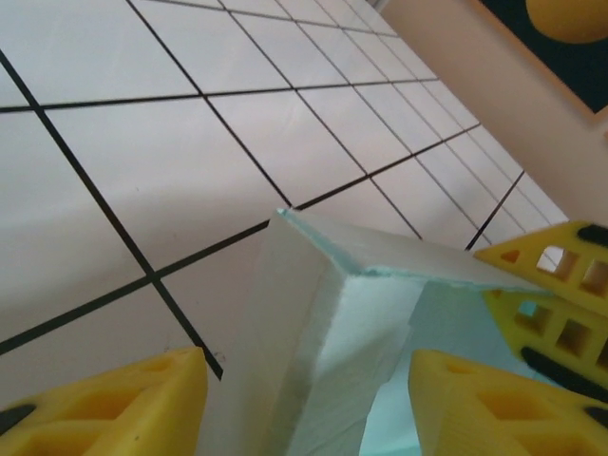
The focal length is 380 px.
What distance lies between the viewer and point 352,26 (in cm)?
52.1

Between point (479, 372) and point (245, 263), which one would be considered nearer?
point (479, 372)

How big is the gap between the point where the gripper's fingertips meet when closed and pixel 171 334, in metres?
0.079

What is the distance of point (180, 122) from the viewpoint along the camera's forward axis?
0.224 m

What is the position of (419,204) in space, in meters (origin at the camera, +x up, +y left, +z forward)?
(0.022, -0.103, 0.330)

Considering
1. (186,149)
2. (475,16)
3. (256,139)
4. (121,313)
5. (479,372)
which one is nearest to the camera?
(479,372)

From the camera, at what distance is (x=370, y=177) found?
0.311 meters

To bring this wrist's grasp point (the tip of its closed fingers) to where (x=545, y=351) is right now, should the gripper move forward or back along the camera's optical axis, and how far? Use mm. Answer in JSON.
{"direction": "forward", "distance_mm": 30}

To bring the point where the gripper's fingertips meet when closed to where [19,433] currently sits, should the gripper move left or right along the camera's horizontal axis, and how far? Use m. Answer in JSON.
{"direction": "left", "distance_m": 0.044}

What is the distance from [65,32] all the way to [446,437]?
264 mm

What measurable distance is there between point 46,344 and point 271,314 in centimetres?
9.0

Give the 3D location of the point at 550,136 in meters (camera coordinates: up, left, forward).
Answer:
(0.150, -0.397, 0.595)

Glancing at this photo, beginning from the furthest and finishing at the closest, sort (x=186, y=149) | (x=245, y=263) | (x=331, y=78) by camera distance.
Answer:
(x=331, y=78)
(x=186, y=149)
(x=245, y=263)

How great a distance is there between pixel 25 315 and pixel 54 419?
87 mm

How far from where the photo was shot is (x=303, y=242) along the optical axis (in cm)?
8.2

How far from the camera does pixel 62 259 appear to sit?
14.4 centimetres

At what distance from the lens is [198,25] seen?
297mm

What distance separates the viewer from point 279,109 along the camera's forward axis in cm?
29.2

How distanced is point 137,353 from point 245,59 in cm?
25.1

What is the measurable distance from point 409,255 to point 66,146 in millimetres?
162

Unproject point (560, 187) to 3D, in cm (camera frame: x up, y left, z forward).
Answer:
(6.9, -42.0, 60.3)

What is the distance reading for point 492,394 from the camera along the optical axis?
71 millimetres

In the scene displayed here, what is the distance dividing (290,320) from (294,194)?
167mm

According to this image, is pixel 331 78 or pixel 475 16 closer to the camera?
pixel 331 78

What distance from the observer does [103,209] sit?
165mm

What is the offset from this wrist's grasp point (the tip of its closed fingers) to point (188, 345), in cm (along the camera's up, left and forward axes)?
(-1.3, 4.8, 5.9)
